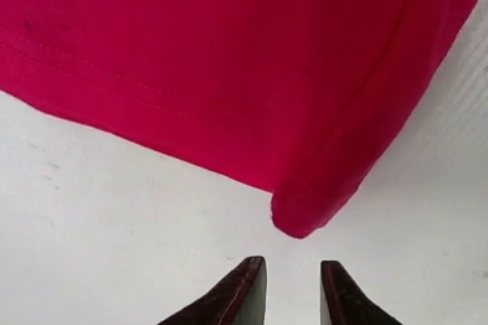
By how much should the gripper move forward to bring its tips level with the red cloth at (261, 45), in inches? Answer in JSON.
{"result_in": 1.6}
